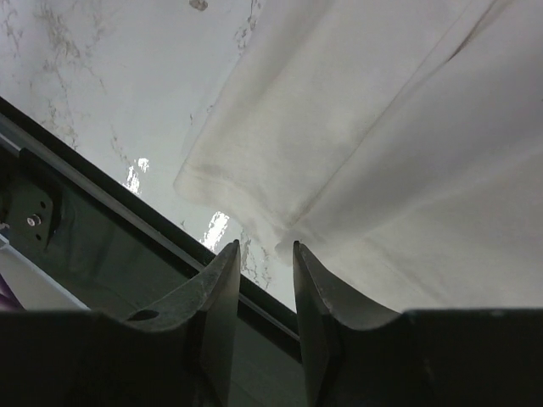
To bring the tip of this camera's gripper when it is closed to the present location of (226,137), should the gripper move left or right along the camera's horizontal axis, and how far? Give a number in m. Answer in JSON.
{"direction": "left", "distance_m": 0.024}

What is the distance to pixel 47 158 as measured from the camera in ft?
0.892

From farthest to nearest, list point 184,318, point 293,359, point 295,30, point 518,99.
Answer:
1. point 293,359
2. point 295,30
3. point 518,99
4. point 184,318

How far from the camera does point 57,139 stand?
0.258m

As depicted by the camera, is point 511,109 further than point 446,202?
No

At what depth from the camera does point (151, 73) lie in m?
0.203

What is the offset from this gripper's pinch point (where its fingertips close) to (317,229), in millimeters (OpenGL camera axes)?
(30, 6, -44)

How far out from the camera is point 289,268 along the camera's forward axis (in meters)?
0.219

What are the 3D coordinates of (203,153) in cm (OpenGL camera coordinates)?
(-4.2, 3.2, -21.0)

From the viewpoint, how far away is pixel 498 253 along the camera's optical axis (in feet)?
0.547

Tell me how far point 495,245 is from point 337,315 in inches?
5.39

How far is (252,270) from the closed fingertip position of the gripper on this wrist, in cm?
8.9

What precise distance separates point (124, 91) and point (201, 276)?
165 millimetres

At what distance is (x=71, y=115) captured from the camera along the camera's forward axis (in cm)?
24.1

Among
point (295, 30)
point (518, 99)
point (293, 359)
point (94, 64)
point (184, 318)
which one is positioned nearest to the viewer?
point (184, 318)

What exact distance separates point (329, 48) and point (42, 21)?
19.4 centimetres

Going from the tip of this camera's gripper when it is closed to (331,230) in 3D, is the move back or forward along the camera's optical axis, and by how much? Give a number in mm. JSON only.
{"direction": "forward", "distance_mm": 42}

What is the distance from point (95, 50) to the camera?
0.694ft

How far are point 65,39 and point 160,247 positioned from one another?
6.23 inches

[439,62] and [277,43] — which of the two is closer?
[439,62]

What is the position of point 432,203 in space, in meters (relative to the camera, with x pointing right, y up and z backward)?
(0.083, 0.001, -0.170)

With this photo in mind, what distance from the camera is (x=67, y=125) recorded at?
0.809 ft

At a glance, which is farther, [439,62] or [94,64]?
[94,64]

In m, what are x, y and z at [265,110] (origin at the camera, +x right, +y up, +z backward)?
(-0.002, 0.052, -0.184)

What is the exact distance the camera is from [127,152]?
0.234 meters

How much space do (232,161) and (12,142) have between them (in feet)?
0.691
